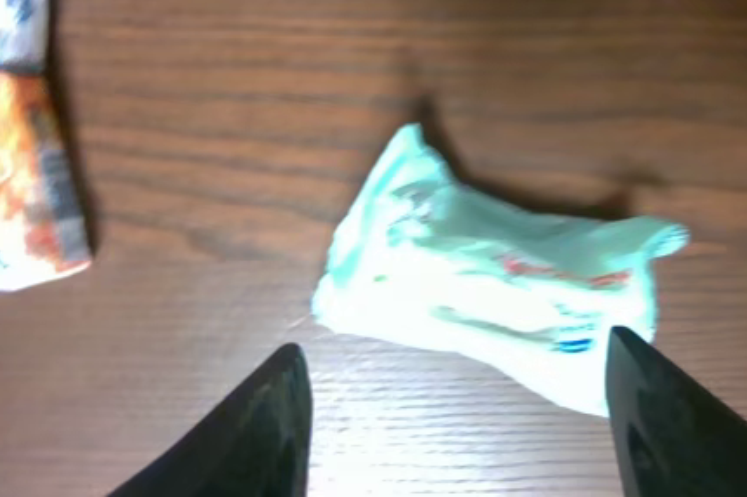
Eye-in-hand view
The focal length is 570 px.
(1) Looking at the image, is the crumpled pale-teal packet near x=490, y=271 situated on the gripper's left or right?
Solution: right
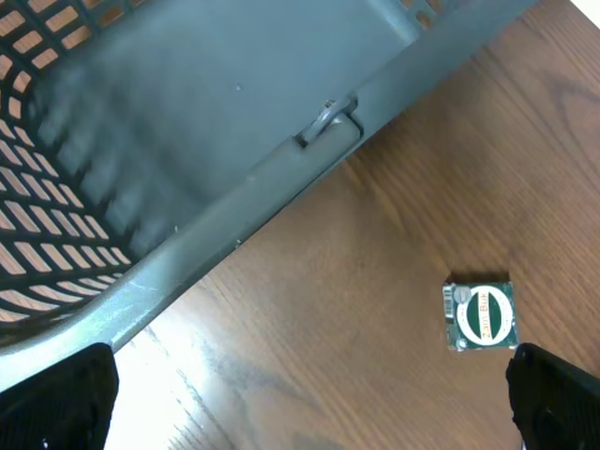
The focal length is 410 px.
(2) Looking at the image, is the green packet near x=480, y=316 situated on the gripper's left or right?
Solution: right
